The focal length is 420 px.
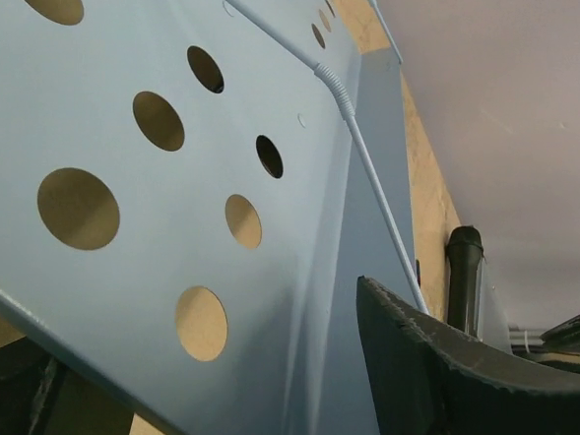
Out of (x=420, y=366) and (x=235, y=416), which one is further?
(x=235, y=416)

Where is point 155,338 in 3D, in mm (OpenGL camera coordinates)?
(-32, -29, -100)

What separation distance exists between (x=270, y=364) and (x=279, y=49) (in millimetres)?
171

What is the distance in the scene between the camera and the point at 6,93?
0.296 feet

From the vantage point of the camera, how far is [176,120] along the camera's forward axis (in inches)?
5.45

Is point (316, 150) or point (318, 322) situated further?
point (316, 150)

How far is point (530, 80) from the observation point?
0.565 metres

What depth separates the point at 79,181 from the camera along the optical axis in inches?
3.88

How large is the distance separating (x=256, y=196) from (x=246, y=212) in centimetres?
1.2

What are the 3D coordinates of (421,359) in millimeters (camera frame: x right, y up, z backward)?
(26, -29, -85)

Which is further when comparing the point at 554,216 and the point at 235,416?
the point at 554,216

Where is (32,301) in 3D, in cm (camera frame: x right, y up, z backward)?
(-5.0, -1.6, -7.9)

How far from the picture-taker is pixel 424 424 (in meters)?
0.084

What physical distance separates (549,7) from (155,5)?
533 millimetres

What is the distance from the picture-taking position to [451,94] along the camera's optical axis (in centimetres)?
61.1

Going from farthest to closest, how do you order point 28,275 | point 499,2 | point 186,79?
1. point 499,2
2. point 186,79
3. point 28,275

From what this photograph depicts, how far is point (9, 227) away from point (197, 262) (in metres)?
0.051

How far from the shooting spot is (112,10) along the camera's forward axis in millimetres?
128

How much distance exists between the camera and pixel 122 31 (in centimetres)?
12.9

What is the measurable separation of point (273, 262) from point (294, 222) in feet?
0.096

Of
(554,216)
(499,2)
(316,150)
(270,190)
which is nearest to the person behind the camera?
(270,190)

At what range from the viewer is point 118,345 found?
0.091 metres
